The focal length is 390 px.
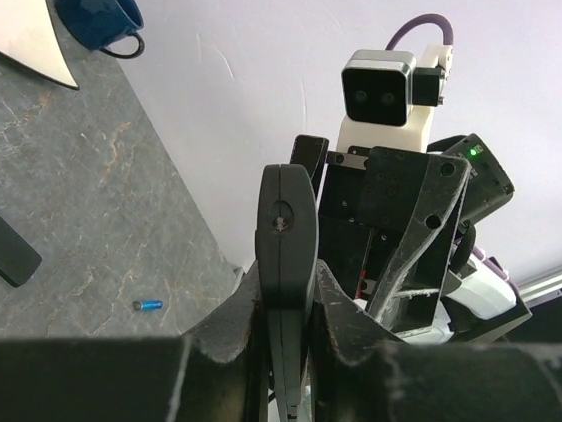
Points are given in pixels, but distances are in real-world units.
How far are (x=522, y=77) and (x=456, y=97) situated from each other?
0.398 ft

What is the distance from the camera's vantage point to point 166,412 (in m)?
0.037

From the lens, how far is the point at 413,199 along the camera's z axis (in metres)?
0.233

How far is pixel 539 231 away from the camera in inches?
30.39

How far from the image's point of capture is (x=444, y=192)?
21.1 centimetres

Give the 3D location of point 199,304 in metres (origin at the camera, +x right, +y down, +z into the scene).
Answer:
(-0.120, 0.139, 0.582)

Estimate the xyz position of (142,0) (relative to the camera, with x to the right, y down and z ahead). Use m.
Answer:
(-0.240, -0.366, 0.694)

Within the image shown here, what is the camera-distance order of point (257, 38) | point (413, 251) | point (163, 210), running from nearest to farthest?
point (413, 251), point (163, 210), point (257, 38)

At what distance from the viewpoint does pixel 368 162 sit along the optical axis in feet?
0.810

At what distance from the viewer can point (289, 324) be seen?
9.2cm

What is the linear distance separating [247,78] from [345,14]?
20.6 cm

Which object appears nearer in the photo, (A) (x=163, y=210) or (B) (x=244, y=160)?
(A) (x=163, y=210)

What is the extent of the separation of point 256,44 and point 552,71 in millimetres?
538

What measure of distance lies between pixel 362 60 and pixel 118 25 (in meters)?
0.470

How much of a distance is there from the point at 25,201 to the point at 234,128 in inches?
17.16

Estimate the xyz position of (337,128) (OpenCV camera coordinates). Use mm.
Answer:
(107, -155, 739)

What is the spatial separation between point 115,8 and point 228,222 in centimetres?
40.2

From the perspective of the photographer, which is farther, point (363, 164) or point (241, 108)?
point (241, 108)

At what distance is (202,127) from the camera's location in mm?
742

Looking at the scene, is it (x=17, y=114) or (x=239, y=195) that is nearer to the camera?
(x=17, y=114)

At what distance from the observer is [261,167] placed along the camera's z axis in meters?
0.760

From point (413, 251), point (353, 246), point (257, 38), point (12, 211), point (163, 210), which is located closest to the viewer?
point (413, 251)

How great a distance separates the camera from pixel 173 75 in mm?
721
